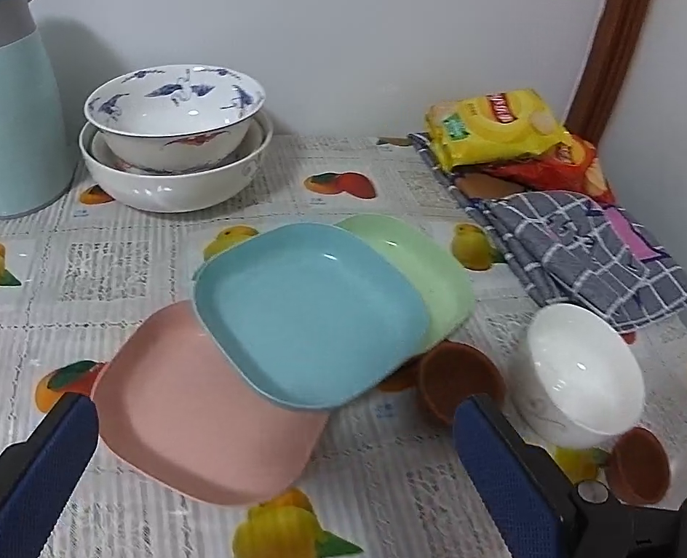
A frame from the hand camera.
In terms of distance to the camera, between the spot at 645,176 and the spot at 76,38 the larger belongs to the spot at 645,176.
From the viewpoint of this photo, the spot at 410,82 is 0.58 metres away.
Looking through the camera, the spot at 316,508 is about 0.25 metres away.
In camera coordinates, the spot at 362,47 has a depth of 0.52 metres.
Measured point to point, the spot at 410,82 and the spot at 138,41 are 0.36 metres apart.
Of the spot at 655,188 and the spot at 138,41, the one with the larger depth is the spot at 655,188.
